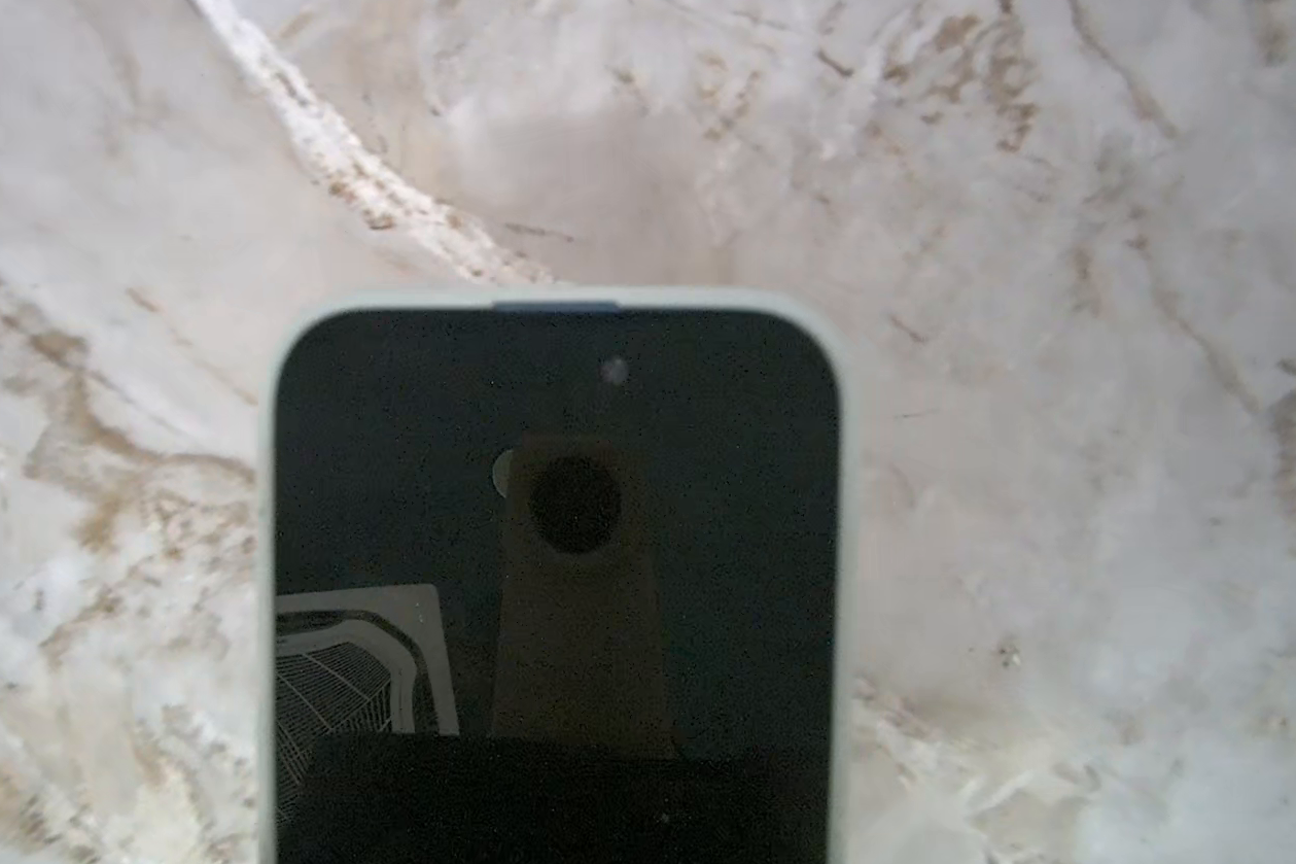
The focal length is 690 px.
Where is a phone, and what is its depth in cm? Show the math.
Position in the image: (553, 862)
Edges: (272, 720), (839, 725)
Apparent size = √((839 − 272)² + (725 − 720)²) = 567 px
Actual size ≈ 6.9 cm
Depth = focal length × actual size / apparent size = 690 × 6.9 / 567 = 8.4 cm
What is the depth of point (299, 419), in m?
0.085
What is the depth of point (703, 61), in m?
0.147
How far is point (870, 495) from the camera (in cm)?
14.2
